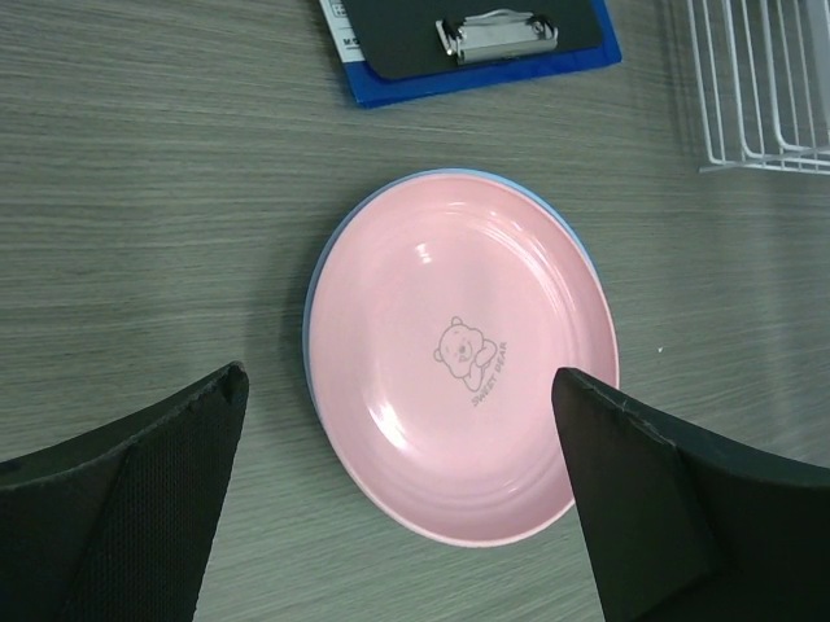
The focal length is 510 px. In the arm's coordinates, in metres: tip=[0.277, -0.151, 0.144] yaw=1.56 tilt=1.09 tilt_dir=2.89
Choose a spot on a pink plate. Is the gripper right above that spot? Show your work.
Pink plate: pixel (457, 294)
Going straight down, the gripper lands at: (320, 382)
Offset right in the image ≈ 0.084 m
Offset up in the image ≈ 0.052 m
Image right, in the arm's axes = (cos(yaw), sin(yaw)) = (cos(1.56), sin(1.56)) = (0.011, 1.000)
Image up, in the arm's axes = (-sin(yaw), cos(yaw)) = (-1.000, 0.011)
Move = offset right * image right + offset up * image up = 0.084 * (0.011, 1.000) + 0.052 * (-1.000, 0.011) = (-0.051, 0.085) m
Goal = tip + move = (0.277, -0.151) + (-0.051, 0.085) = (0.226, -0.066) m
Length of the move = sqrt((-0.051)^2 + 0.085^2) = 0.099 m
Lined up (within 0.02 m)? 0.099 >= 0.02, so no
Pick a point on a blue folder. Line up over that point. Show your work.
Blue folder: pixel (372, 91)
Going straight down, the gripper lands at: (320, 382)
Offset right in the image ≈ 0.030 m
Offset up in the image ≈ 0.163 m
Image right, in the arm's axes = (cos(yaw), sin(yaw)) = (cos(1.56), sin(1.56)) = (0.011, 1.000)
Image up, in the arm's axes = (-sin(yaw), cos(yaw)) = (-1.000, 0.011)
Move = offset right * image right + offset up * image up = 0.030 * (0.011, 1.000) + 0.163 * (-1.000, 0.011) = (-0.163, 0.032) m
Goal = tip + move = (0.277, -0.151) + (-0.163, 0.032) = (0.114, -0.119) m
Length of the move = sqrt((-0.163)^2 + 0.032^2) = 0.166 m
Lined up to begin with (within 0.02 m)? 0.166 >= 0.02, so no
